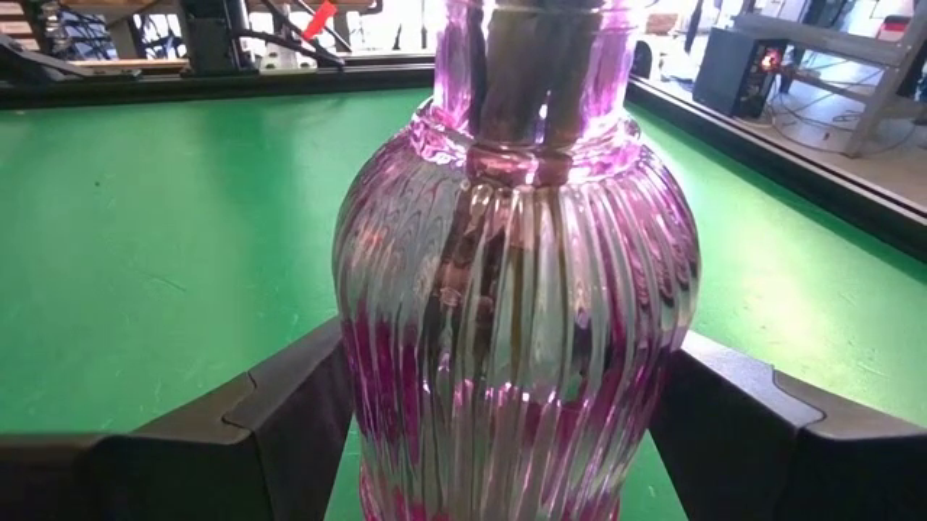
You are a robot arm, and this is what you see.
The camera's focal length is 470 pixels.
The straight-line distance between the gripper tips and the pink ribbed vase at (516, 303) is 4.6 cm.
